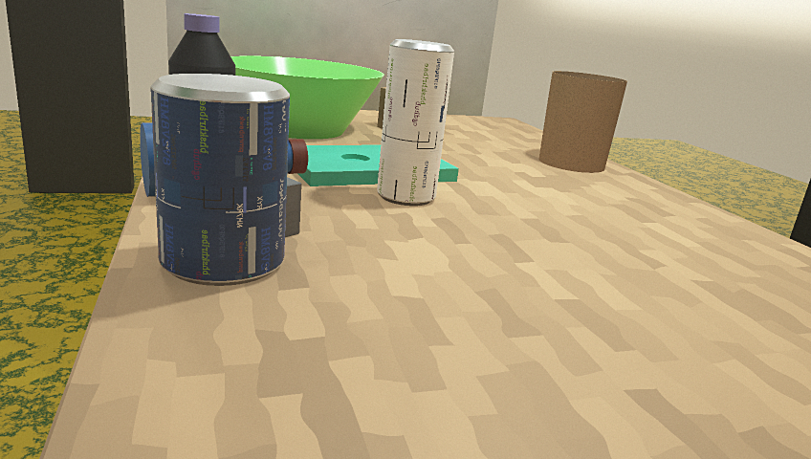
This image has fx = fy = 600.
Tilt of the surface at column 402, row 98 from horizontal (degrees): 90
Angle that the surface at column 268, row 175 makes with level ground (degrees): 90
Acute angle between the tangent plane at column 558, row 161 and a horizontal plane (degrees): 88
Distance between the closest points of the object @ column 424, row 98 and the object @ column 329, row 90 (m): 0.155
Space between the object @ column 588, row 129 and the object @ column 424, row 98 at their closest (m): 0.222
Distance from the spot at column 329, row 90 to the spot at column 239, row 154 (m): 0.369
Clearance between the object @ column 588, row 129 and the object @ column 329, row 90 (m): 0.201
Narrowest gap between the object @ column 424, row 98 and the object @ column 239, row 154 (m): 0.142
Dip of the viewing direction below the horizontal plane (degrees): 20
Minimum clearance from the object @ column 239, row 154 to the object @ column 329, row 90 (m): 0.281
